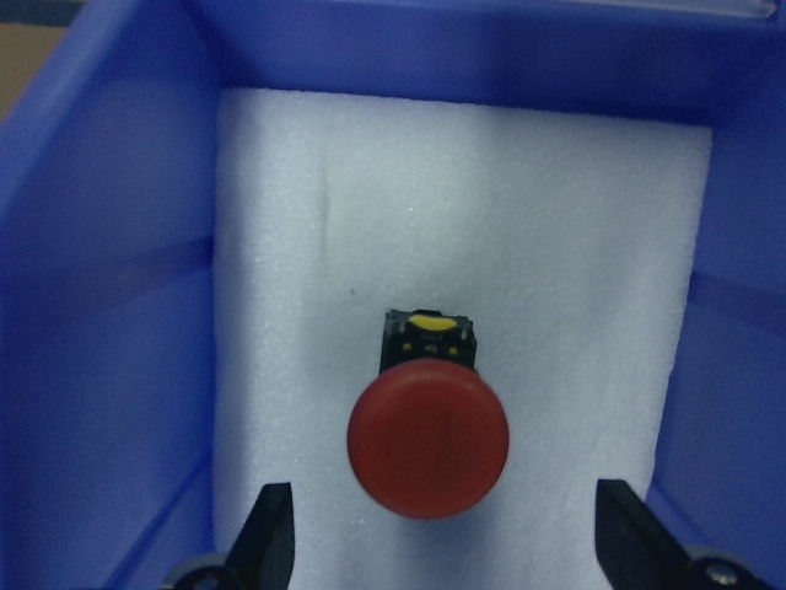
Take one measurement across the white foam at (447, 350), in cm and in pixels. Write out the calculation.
Physical size ~ 16.7 cm
Edge pixels: (216, 336), (671, 364)
Size in the image = sqrt((671 - 216)**2 + (364 - 336)**2) = 456 px
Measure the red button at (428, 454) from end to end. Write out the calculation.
Physical size ~ 3.7 cm
Edge pixels: (428, 359), (428, 518)
Size in the image = 518 - 359 = 159 px
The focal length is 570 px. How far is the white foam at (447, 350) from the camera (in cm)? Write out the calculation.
Depth = focal length * physical size / size in the image = 570 * 16.7 / 456 = 20.9 cm
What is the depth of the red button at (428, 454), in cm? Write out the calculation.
Depth = focal length * physical size / size in the image = 570 * 3.7 / 159 = 13.3 cm
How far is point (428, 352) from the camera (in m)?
0.165
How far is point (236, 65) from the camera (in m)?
0.187
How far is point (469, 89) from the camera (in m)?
0.189
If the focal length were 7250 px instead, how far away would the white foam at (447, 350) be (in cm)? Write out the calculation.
Depth = focal length * physical size / size in the image = 7250 * 16.7 / 456 = 265.5 cm
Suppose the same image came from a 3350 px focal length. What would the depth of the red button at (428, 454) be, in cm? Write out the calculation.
Depth = focal length * physical size / size in the image = 3350 * 3.7 / 159 = 78.0 cm
